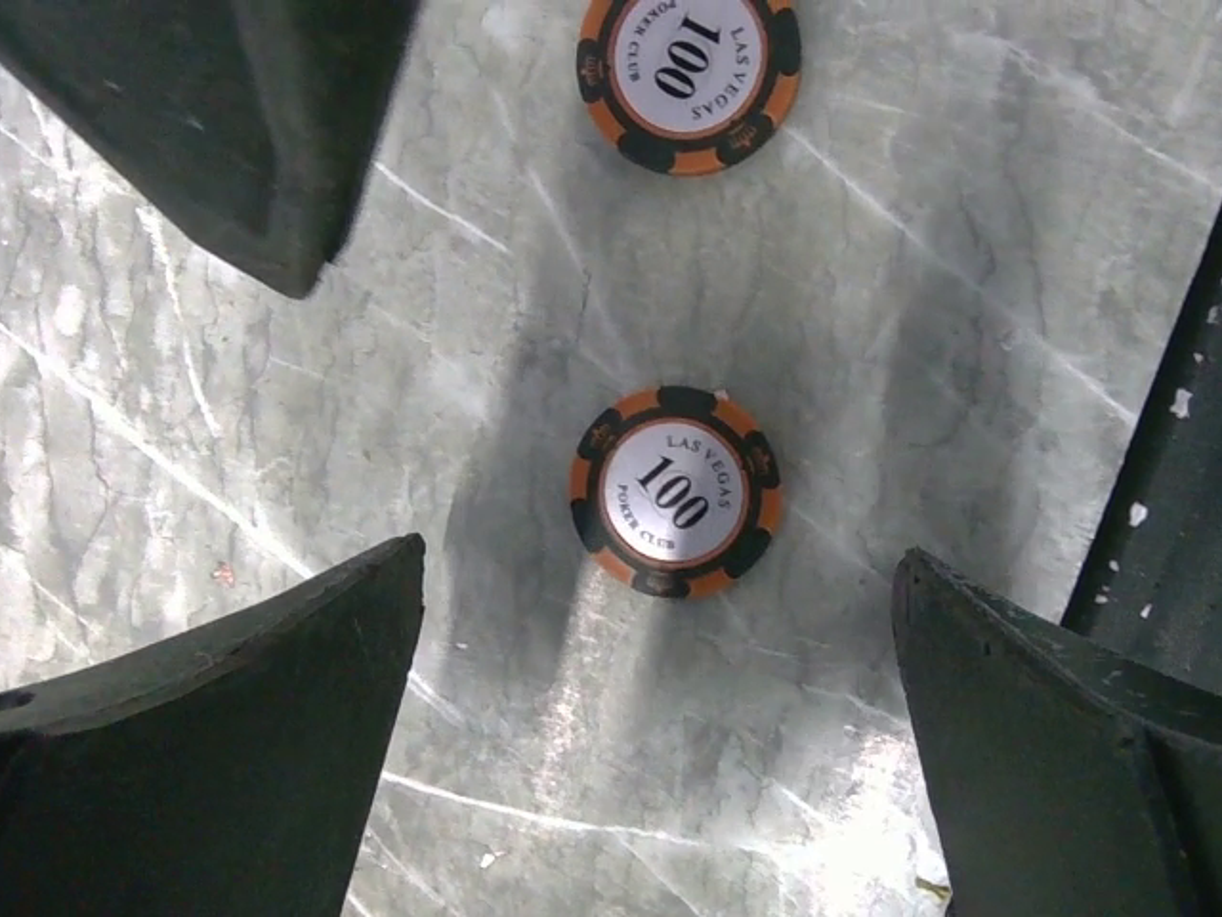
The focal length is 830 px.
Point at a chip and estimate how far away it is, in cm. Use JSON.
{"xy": [688, 62], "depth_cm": 14.6}
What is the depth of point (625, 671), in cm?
16.2
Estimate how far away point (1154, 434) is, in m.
0.145
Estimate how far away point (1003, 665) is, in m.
0.096
